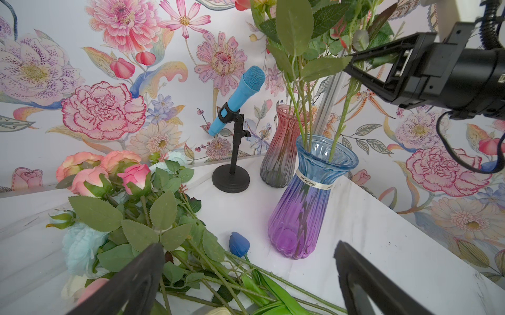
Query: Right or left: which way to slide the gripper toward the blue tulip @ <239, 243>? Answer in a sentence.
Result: Aligning the TCP with the blue tulip @ <239, 243> requires a shift to the left.
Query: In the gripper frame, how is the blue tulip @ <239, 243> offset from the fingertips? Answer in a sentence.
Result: The fingertips will meet the blue tulip @ <239, 243> after a gripper-frame move of 0.020 metres left, 0.200 metres down and 0.160 metres forward.
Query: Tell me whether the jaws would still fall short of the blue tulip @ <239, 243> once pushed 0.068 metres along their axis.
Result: Yes
